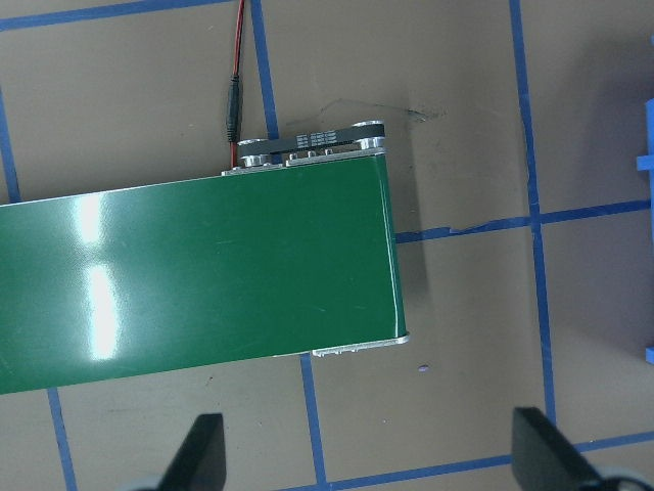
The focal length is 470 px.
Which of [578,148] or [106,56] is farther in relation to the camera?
[578,148]

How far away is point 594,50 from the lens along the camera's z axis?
17.45 inches

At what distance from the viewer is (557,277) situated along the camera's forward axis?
0.46 m

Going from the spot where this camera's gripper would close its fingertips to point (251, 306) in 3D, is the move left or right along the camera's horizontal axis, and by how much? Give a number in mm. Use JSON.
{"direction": "left", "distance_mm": 77}

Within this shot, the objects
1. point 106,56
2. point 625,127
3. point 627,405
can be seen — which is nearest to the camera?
point 106,56

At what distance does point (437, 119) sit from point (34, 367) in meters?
0.41

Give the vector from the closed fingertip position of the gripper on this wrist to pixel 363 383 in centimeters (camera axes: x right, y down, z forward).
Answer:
(1.9, 7.9, 30.6)

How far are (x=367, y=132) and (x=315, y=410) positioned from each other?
0.27 metres

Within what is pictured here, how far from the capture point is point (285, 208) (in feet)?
1.25

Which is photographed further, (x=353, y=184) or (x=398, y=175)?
(x=398, y=175)

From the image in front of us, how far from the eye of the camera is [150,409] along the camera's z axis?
18.06 inches

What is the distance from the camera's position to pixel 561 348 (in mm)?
471

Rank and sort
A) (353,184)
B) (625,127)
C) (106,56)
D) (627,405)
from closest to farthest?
(353,184)
(106,56)
(625,127)
(627,405)

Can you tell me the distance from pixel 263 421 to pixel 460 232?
267 millimetres

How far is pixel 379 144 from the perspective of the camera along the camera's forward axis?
1.245 ft

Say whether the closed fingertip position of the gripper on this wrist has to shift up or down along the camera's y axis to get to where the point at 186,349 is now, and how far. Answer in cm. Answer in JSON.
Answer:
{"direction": "down", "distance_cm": 2.7}

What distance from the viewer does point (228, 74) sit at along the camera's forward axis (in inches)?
16.95

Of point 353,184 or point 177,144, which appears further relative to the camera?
point 177,144

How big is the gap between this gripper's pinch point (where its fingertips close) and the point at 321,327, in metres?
0.23

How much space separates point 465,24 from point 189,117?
26.8 cm

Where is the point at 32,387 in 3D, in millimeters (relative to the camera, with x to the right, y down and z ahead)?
(-244, 117, 381)

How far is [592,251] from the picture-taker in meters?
0.46

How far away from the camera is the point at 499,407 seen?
475 mm

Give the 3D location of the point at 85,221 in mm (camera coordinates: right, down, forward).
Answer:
(-196, -17, 374)

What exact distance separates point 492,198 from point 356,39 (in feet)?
0.64

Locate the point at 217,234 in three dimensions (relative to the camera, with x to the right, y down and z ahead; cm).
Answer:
(-9.3, -0.6, 37.9)

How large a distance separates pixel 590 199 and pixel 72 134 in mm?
492
